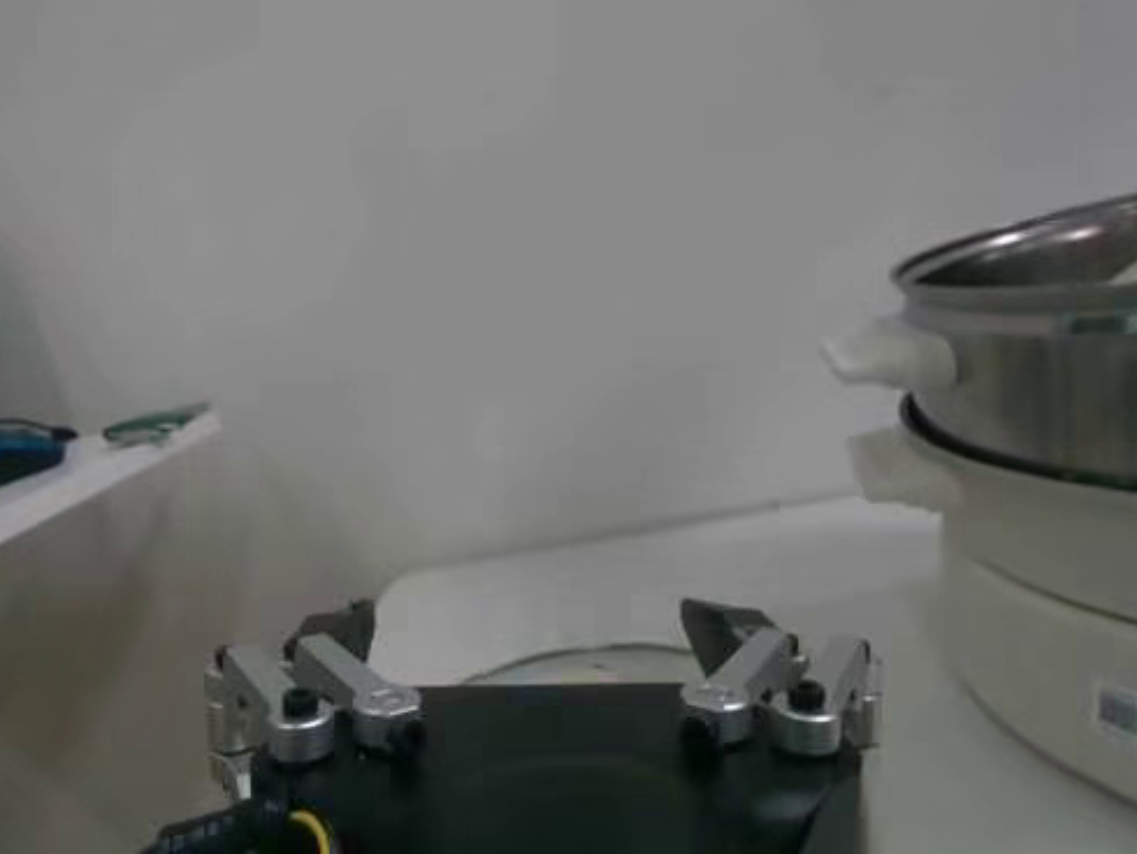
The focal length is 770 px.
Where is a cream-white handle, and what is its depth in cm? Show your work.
Position in the image: (892, 353)
Edges: (822, 352), (954, 352)
Size in the image = 954 − 822 = 132 px
Actual size ≈ 5.8 cm
Depth = focal length × actual size ÷ size in the image = 770 × 5.8 ÷ 132 = 33.8 cm
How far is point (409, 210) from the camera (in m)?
0.691
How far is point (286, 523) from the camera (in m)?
0.794
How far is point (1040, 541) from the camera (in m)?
0.308
